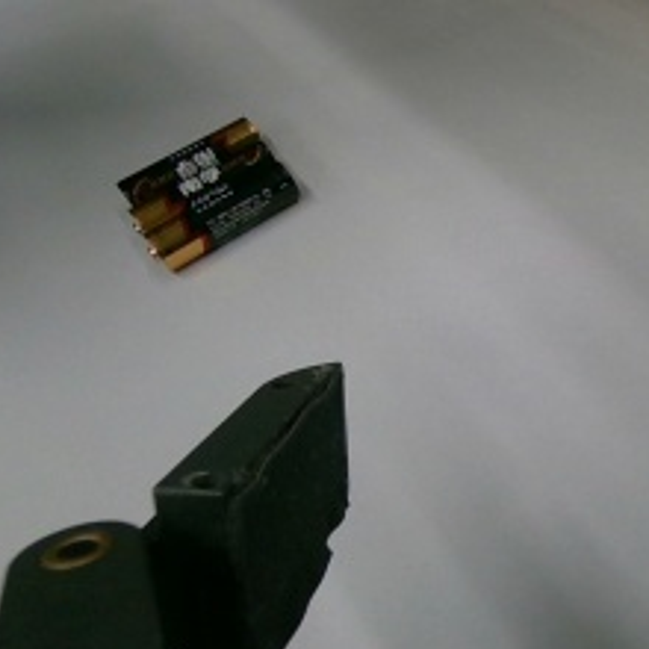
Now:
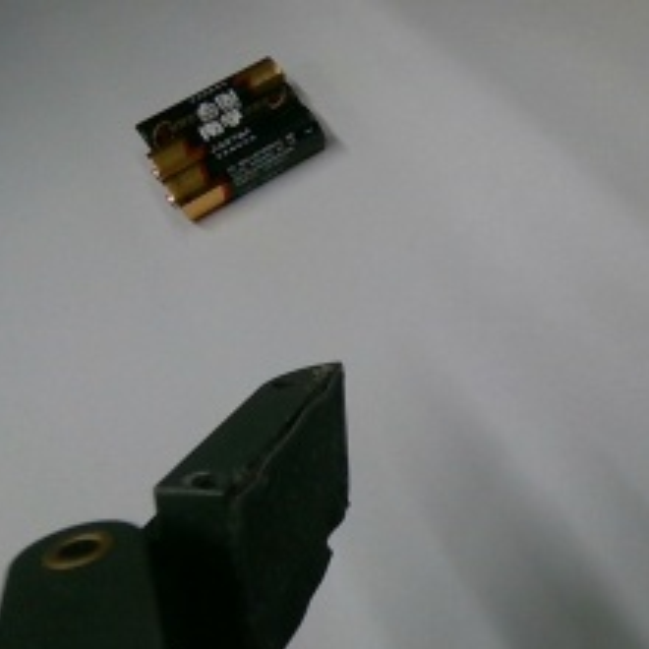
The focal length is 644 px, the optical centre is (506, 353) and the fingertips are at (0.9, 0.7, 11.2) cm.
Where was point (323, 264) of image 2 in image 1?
[301, 307]
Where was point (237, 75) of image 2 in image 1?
[214, 134]
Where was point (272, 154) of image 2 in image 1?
[250, 207]
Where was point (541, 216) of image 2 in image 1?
[508, 258]
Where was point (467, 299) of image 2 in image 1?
[443, 333]
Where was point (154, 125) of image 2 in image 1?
[135, 183]
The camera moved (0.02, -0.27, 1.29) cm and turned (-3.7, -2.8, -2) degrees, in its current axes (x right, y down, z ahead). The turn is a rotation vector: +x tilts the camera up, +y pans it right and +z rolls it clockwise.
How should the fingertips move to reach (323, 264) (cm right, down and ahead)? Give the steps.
In image 1: (301, 307)
Lens distortion: small
With the camera's turn undone = (301, 307) rotated by (3.7, 2.8, 2) degrees = (336, 259)
Shift in x = 336 - 323 = 13 px
Pixels from centre = 336 - 506 = -170 px
Depth = (focal length × move right - pixels from centre × move ahead) / shift = (644 × 0.02 - (-170) × 1.29) / 13 = (12.88 - (-219.3)) / 13 = 232.18 / 13 = 17.9 cm
Right of the camera = (x - centre x) × depth / focal length = (323 - 506) × 17.9 / 644 = -5.1 cm
Down from the camera = (y - centre y) × depth / focal length = (264 - 353) × 17.9 / 644 = -2.5 cm
Offset = (right, down, depth) - fingertips = (-5.1, -2.5, 17.9) - (0.9, 0.7, 11.2) = (-6.0, -3.2, 6.7) cm
Is that point where the fingertips would close? no
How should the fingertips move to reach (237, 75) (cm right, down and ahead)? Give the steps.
In image 1: (214, 134)
Lens distortion: small
With the camera's turn undone = (214, 134) rotated by (3.7, 2.8, 2) degrees = (253, 82)
Shift in x = 253 - 237 = 16 px
Pixels from centre = 253 - 506 = -253 px
Depth = (focal length × move right - pixels from centre × move ahead) / shift = (644 × 0.02 - (-253) × 1.29) / 16 = (12.88 - (-326.37)) / 16 = 339.25 / 16 = 21.2 cm
Right of the camera ≈ -9.0 cm
Down from the camera ≈ -9.3 cm
Offset = (right, down, depth) - fingertips = (-9.0, -9.3, 21.2) - (0.9, 0.7, 11.2) = (-9.9, -10.0, 10.0) cm
Is that point where the fingertips would close? no
